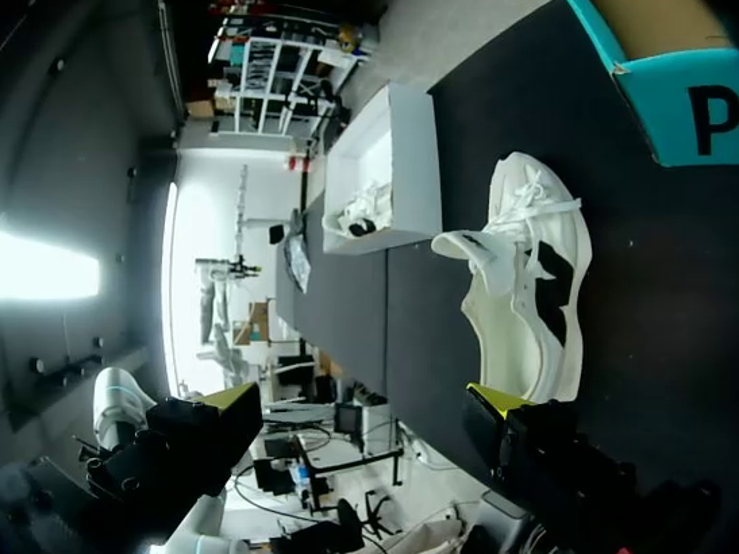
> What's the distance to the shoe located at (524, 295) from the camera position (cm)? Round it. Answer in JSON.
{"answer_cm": 21}
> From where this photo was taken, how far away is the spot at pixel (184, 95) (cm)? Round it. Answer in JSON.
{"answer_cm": 326}
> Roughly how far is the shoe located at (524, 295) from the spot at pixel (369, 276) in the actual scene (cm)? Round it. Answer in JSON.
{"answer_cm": 55}
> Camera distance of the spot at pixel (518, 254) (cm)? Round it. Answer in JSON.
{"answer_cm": 23}
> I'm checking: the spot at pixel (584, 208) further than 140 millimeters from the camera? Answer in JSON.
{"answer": true}
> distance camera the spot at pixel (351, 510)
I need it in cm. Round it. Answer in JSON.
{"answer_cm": 194}
